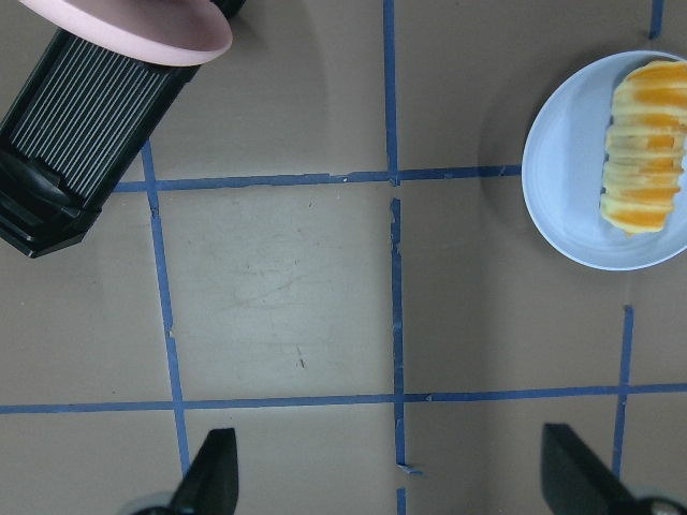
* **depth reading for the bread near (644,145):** 43.5 cm
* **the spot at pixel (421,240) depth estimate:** 50.3 cm
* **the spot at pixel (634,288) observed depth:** 51.1 cm
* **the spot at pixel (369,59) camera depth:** 46.4 cm
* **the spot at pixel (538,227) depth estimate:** 47.3 cm
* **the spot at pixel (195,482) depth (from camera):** 11.5 cm
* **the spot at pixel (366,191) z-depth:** 49.2 cm
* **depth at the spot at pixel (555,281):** 51.1 cm
